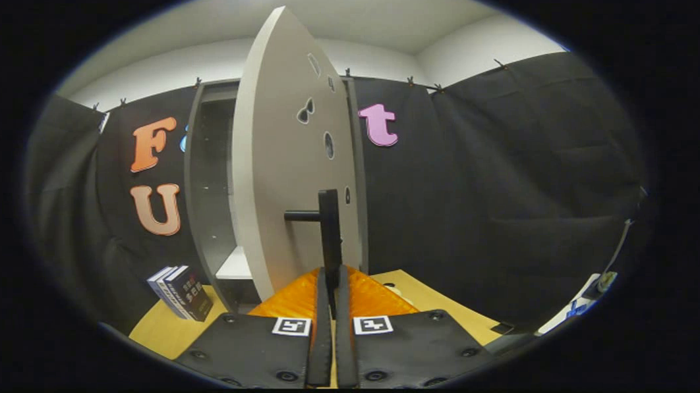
[INFO] nearer of pixel [424, 199] and the grey cabinet: grey cabinet
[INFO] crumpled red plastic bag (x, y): No crumpled red plastic bag in view.
